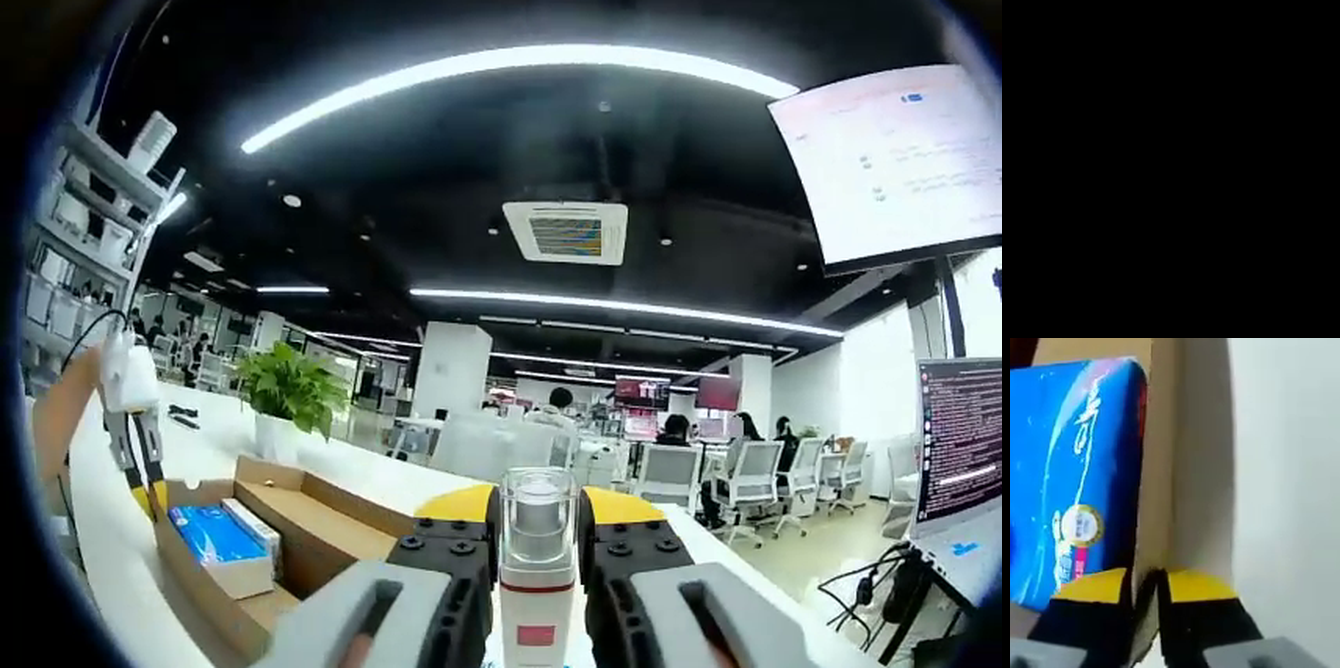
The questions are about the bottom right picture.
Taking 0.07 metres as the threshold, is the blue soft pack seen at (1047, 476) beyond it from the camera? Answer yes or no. yes
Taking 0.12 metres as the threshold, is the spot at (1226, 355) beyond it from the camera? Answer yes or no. yes
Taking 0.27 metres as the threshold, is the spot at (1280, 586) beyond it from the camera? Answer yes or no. no
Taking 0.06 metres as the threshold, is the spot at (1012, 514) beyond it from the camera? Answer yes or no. yes
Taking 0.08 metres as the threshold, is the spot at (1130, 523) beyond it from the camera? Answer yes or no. yes
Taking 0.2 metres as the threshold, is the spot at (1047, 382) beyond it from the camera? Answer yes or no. no
